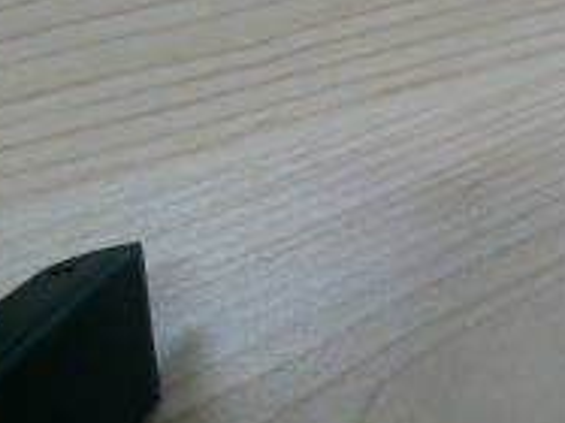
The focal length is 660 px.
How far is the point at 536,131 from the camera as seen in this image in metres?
0.120

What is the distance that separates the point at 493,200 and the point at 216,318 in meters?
0.053

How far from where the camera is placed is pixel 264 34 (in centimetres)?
13.9

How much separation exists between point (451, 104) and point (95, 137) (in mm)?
68

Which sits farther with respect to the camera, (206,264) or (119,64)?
(119,64)

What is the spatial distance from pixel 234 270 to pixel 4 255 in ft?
0.131

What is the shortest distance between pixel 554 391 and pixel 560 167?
0.042 metres

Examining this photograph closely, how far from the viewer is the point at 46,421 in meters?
0.070

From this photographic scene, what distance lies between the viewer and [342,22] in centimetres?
13.7

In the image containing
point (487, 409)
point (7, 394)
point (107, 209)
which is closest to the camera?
point (7, 394)

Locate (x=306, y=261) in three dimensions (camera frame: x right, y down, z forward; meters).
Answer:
(0.005, 0.009, 0.116)

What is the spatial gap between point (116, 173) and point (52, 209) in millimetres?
13

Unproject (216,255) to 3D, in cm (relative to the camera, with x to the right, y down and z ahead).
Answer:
(-1.1, 0.8, 11.9)

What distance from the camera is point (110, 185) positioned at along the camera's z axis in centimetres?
12.8

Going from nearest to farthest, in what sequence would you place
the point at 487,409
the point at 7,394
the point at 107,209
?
the point at 7,394, the point at 487,409, the point at 107,209

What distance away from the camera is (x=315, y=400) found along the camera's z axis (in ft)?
0.347

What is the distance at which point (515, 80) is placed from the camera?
0.408 ft

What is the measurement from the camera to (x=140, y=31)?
144mm

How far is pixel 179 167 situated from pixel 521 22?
7.3 centimetres

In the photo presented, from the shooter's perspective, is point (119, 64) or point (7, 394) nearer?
point (7, 394)

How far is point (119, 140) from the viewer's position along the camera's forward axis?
0.434 feet

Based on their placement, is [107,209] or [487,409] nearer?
[487,409]

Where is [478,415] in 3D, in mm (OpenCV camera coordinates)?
(31, 33, 100)
